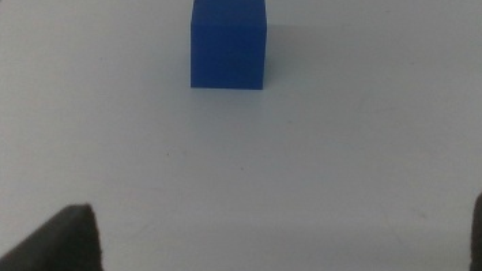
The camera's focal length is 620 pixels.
distance camera to the blue cube	413 millimetres
lateral move to align with the blue cube	32 millimetres to the left
